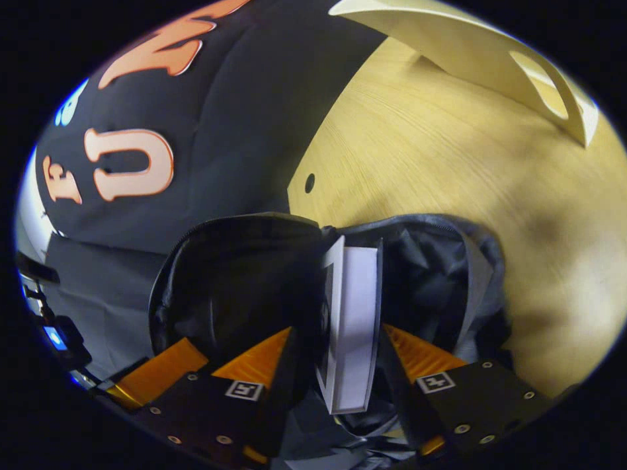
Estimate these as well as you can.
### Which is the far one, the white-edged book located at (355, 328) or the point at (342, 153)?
the point at (342, 153)

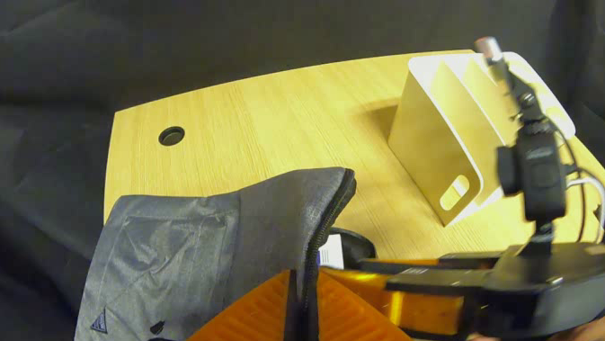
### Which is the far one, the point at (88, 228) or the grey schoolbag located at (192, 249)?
the point at (88, 228)

